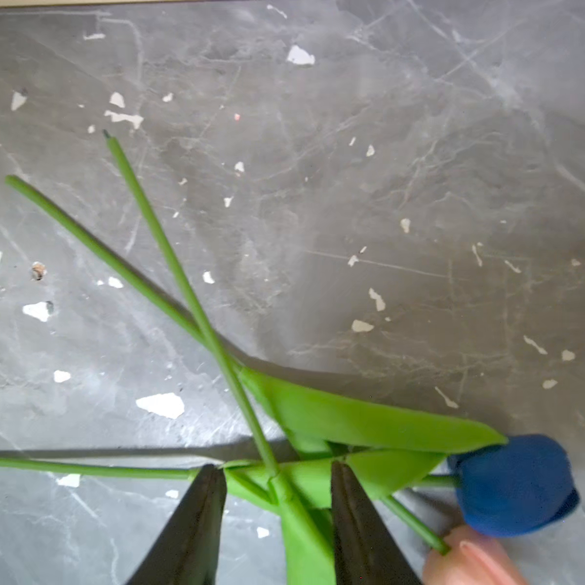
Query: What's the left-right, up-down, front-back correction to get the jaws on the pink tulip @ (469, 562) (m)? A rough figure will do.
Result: Move 0.08 m to the right, 0.06 m down and 0.01 m forward.
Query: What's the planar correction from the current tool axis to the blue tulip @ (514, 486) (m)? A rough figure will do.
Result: Move 0.09 m to the right and 0.02 m down to align with the blue tulip @ (514, 486).
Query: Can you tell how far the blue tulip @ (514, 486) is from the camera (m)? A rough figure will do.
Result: 0.12 m or so.
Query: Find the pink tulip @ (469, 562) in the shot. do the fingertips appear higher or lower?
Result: In the shot, the fingertips appear higher than the pink tulip @ (469, 562).
